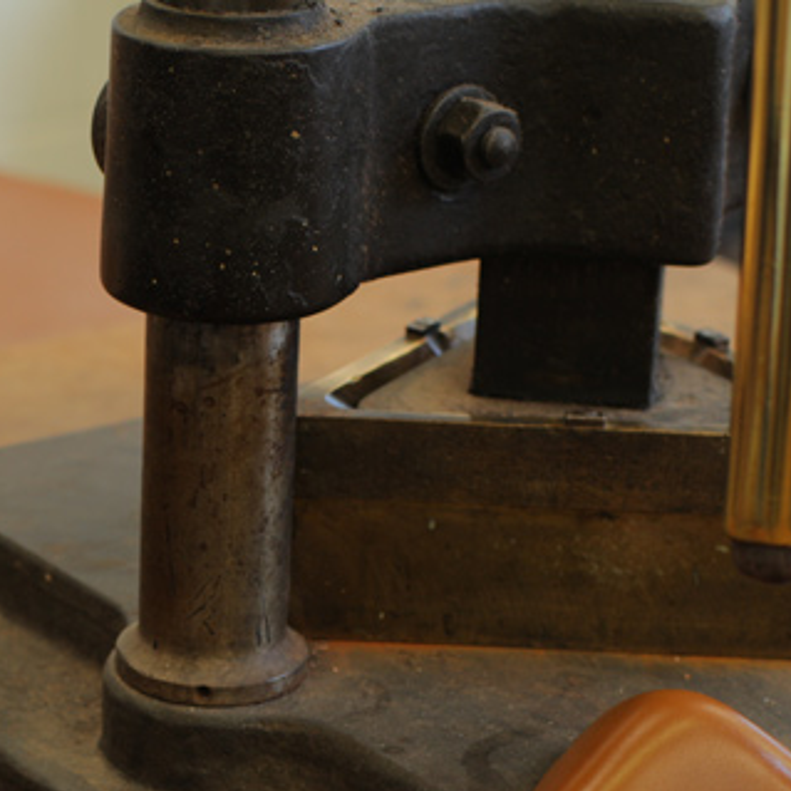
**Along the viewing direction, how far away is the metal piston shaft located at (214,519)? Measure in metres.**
1.026 metres

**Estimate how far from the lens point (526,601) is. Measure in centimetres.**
108.1 centimetres

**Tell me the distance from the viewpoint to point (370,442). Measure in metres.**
1.066 metres

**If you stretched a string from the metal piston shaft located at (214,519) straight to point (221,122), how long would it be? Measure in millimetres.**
120 millimetres

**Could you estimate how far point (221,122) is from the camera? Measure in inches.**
37.9 inches

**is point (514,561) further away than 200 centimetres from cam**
No

